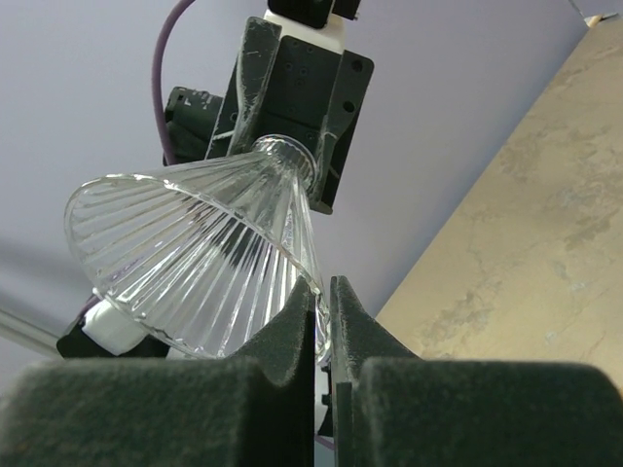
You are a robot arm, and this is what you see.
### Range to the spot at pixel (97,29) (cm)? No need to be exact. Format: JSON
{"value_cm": 64}

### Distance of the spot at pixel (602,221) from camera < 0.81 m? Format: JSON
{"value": true}

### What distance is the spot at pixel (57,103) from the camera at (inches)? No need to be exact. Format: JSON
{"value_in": 26}

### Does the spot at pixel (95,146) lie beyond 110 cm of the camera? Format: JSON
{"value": false}

